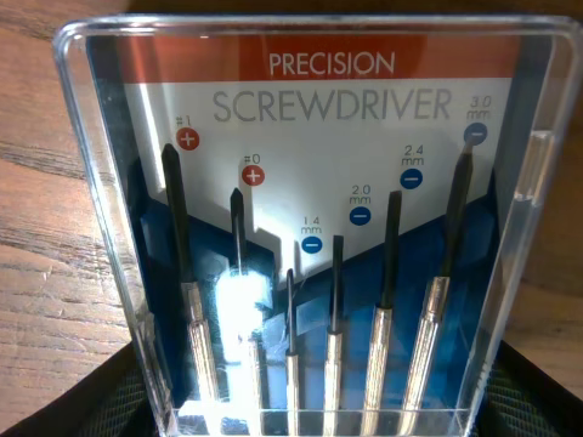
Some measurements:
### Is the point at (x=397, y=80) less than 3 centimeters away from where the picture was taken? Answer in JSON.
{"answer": false}

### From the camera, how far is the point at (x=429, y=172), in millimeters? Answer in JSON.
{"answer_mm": 59}

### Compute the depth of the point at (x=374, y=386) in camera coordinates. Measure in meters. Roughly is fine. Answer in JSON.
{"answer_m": 0.07}

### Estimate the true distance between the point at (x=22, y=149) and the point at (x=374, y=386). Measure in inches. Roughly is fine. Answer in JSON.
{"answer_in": 3}

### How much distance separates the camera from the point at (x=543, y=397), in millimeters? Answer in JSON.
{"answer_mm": 59}

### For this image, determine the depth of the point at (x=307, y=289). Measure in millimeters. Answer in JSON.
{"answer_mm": 68}

